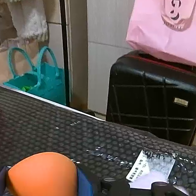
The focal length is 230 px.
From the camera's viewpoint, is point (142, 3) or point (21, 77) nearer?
point (142, 3)

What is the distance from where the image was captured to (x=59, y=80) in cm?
112.2

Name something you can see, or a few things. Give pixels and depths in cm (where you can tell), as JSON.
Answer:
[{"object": "small clear packet", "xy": [151, 164]}, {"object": "black suitcase", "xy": [154, 95], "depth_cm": 76.4}, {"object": "orange egg-shaped sponge", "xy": [43, 181], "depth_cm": 11.6}]

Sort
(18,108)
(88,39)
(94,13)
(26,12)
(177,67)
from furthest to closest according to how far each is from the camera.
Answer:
1. (26,12)
2. (88,39)
3. (94,13)
4. (177,67)
5. (18,108)

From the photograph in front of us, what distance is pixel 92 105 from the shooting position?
3.946 ft

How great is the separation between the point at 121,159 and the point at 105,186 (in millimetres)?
141

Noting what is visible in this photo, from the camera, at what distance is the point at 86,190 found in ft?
0.368

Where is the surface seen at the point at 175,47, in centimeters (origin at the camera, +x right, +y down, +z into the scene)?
(26.4, -16.8, 73.4)

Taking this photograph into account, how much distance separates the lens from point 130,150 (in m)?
0.250

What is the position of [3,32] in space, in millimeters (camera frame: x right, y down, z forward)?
(-572, -426, 1332)

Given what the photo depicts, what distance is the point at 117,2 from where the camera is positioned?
35.21 inches

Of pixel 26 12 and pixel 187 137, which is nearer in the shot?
pixel 187 137

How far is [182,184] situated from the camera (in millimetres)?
213

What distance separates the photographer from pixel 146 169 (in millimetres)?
227

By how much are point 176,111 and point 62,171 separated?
0.682 metres

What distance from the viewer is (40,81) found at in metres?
1.050

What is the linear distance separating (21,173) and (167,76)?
69.2 cm

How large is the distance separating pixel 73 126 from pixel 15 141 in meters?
0.073
